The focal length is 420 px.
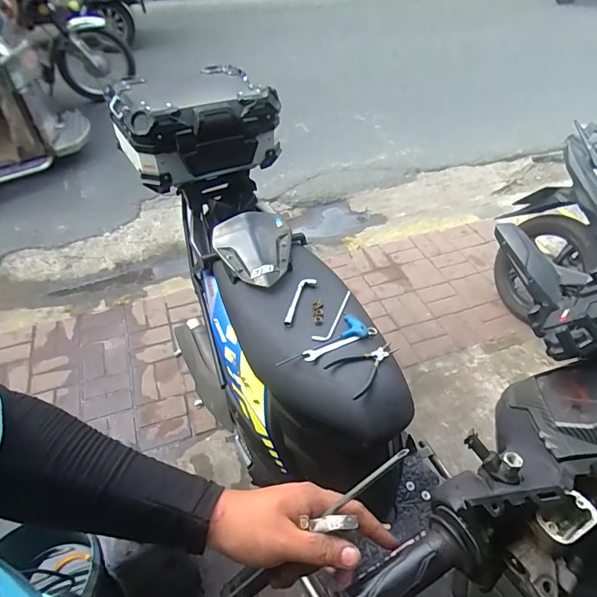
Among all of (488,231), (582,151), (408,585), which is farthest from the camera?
(488,231)

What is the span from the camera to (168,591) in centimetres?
117.9

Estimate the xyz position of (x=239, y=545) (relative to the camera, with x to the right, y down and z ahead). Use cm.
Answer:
(-4.8, 20.1, 33.9)

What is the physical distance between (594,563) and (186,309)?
188.5 centimetres

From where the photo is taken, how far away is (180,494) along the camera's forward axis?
360 mm

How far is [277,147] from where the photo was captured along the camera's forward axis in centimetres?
126.0

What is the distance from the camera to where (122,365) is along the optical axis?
1894 mm

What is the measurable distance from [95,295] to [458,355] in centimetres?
185.1

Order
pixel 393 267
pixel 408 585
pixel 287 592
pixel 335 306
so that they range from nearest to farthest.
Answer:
pixel 408 585
pixel 335 306
pixel 287 592
pixel 393 267

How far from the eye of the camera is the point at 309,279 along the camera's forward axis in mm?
1023

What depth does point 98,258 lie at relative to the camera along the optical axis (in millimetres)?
2364

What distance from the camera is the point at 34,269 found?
2.338 metres

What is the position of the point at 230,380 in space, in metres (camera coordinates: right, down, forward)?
(-0.172, 0.207, 1.054)

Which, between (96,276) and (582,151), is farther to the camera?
(96,276)

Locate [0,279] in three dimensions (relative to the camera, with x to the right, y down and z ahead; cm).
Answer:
(-165.9, -10.3, 232.0)

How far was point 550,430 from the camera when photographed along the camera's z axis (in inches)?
15.94

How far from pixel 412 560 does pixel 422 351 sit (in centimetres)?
161.6

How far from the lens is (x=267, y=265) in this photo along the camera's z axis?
1009 mm

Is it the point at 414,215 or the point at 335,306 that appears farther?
the point at 414,215

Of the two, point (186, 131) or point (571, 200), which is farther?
point (571, 200)

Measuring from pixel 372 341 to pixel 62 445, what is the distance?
63.6cm

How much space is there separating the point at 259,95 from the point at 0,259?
2.027 meters

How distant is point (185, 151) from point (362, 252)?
1516 millimetres
